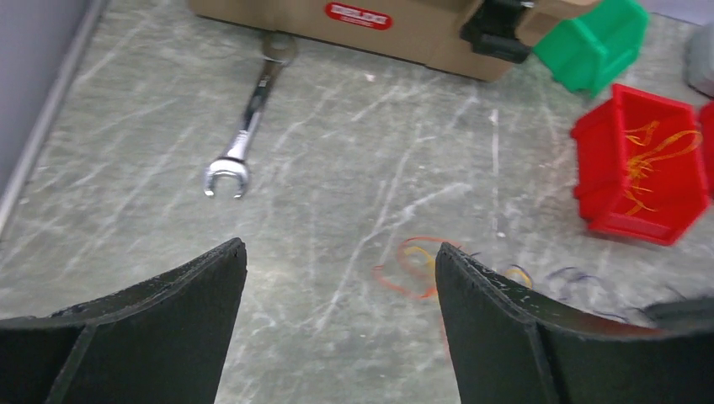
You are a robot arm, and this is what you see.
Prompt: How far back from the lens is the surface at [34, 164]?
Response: 365 mm

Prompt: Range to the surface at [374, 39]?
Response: 447 mm

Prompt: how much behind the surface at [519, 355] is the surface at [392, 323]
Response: 316 mm

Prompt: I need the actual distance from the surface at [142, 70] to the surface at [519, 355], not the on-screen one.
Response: 475 mm

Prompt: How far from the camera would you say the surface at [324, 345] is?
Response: 370 mm

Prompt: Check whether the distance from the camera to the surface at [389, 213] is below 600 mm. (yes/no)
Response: yes

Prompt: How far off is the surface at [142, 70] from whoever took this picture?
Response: 412 mm

